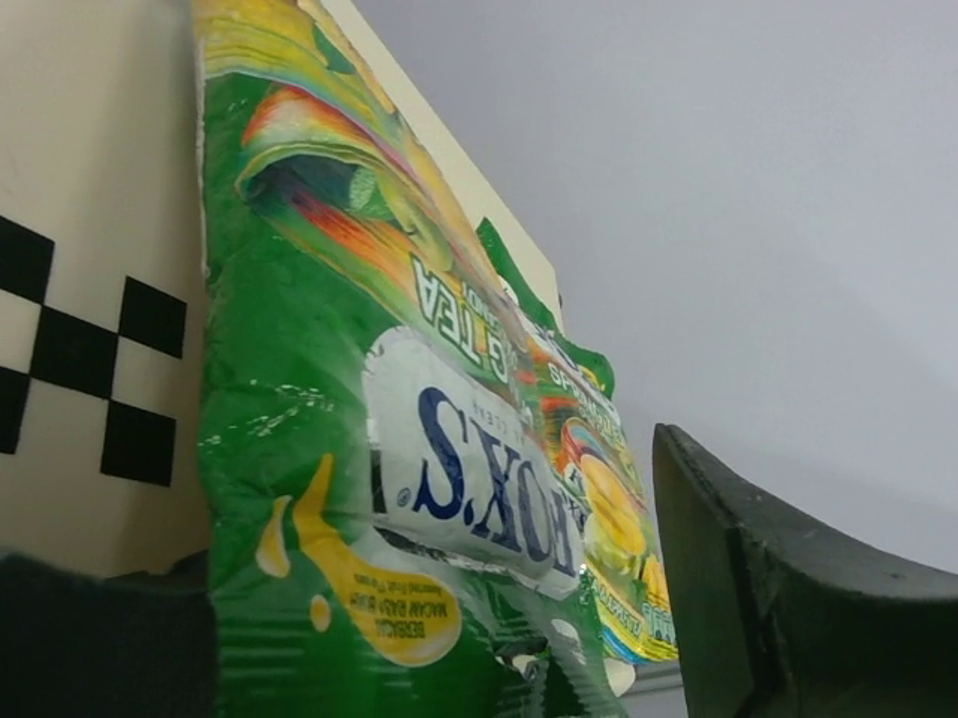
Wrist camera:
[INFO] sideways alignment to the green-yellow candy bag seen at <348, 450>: 0.9 inches to the left
